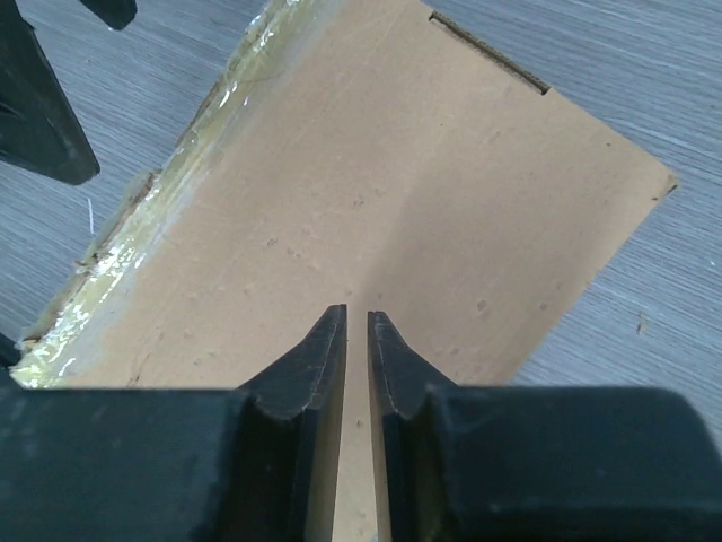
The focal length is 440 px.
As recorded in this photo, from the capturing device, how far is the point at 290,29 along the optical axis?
0.658ft

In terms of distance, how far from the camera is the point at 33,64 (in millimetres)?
120

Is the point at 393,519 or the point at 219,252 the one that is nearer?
the point at 393,519

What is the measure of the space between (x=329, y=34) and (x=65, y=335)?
0.190m

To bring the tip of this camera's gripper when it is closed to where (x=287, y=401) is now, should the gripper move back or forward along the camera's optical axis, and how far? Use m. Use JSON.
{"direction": "back", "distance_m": 0.074}

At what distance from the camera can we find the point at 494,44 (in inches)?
9.58

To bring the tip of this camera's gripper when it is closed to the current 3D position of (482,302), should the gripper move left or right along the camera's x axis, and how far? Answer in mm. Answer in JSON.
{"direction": "right", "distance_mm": 51}

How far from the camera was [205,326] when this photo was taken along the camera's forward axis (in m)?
0.204

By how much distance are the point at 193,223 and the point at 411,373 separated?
0.153 meters

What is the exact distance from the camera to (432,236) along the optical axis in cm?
18.5

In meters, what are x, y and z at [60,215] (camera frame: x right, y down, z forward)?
(-0.201, -0.037, 0.291)

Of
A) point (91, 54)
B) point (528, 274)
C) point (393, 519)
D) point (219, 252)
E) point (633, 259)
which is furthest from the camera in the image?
point (91, 54)

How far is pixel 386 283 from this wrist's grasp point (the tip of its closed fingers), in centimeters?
4.2

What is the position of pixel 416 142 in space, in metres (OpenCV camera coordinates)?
(0.023, -0.054, 0.188)

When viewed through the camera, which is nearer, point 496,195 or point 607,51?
point 496,195

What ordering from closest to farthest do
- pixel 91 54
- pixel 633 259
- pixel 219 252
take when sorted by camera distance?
pixel 219 252, pixel 633 259, pixel 91 54

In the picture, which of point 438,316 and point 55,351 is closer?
point 438,316

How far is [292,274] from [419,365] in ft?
0.363

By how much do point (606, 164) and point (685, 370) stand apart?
4.70 inches

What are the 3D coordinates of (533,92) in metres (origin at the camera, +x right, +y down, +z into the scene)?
(0.072, -0.075, 0.184)

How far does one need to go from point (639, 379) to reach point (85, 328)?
0.277m

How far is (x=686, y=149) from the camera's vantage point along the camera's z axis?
0.731 ft

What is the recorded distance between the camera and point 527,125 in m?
0.183

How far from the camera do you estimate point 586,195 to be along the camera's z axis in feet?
0.581

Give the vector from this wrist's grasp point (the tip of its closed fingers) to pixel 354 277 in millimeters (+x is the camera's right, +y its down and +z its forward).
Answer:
(-1, -15, 42)

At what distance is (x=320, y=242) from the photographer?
0.195 meters

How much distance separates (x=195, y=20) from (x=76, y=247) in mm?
166
